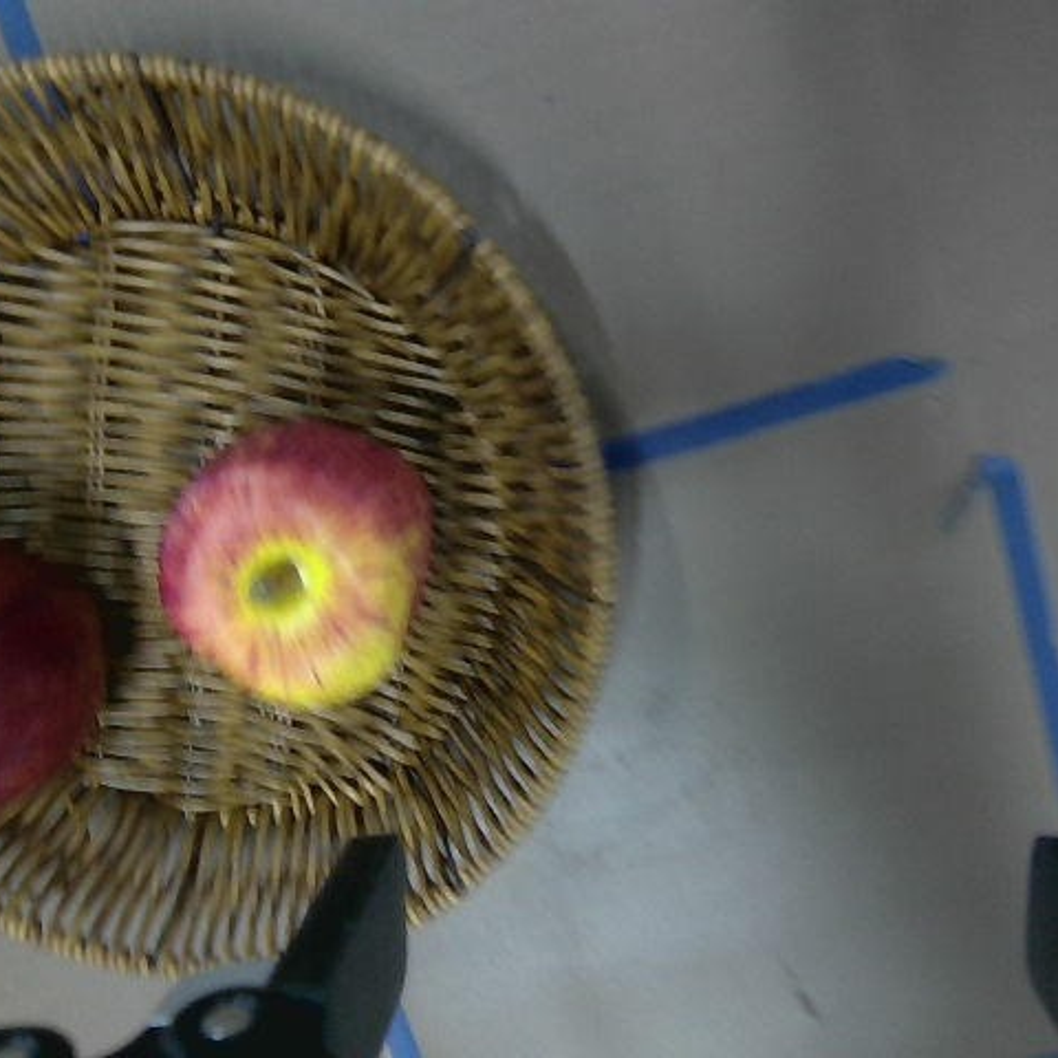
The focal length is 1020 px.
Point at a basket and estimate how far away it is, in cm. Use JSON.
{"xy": [159, 258], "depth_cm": 27.8}
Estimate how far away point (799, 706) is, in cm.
30.9
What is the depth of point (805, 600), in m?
0.302
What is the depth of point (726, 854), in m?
0.318
